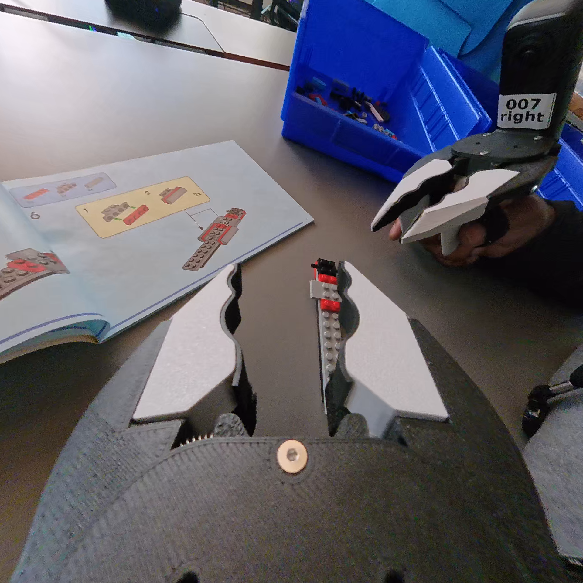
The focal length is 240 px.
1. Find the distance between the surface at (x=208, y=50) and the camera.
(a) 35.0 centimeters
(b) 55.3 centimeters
(a) 35.0 centimeters
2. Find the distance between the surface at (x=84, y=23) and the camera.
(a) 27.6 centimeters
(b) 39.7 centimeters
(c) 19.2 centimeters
(a) 27.6 centimeters
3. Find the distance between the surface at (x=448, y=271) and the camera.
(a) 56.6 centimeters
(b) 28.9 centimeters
(b) 28.9 centimeters
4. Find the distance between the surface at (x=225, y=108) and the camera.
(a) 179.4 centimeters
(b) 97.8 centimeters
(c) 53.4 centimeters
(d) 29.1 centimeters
(d) 29.1 centimeters
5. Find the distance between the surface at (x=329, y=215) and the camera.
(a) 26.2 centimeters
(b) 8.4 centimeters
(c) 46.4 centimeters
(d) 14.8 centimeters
(a) 26.2 centimeters
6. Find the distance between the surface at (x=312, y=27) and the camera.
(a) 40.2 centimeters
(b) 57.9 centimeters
(a) 40.2 centimeters
